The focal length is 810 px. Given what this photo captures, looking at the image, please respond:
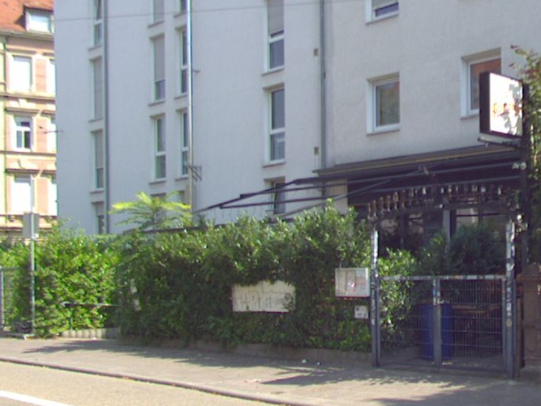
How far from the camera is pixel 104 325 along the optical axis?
22.7 m

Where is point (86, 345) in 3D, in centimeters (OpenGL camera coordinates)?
(-460, -355, -2160)

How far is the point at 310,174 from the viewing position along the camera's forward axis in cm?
2311

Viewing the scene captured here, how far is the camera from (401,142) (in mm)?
20420

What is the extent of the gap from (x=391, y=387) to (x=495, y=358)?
296cm

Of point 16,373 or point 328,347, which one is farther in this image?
point 16,373

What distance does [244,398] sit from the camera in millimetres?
11254

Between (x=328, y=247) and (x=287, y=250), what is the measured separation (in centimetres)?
123

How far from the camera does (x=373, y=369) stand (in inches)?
501

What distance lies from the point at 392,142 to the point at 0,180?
118ft

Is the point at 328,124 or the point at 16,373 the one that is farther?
the point at 328,124

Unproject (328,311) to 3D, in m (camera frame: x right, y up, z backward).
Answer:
(1.00, -1.79, -13.73)

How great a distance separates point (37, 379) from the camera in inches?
563

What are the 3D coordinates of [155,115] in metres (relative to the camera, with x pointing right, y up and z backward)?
(-3.85, 2.91, -29.51)

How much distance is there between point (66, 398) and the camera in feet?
37.9

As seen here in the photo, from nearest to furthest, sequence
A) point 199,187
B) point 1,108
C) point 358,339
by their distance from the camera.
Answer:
point 358,339, point 199,187, point 1,108

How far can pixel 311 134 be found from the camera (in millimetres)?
23127

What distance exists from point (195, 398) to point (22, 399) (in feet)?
7.29

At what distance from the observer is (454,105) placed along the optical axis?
62.9 feet

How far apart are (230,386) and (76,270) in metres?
10.7

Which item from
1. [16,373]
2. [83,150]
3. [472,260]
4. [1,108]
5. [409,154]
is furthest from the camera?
[1,108]

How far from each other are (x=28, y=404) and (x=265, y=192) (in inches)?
577

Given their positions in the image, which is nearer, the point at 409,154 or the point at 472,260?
the point at 472,260
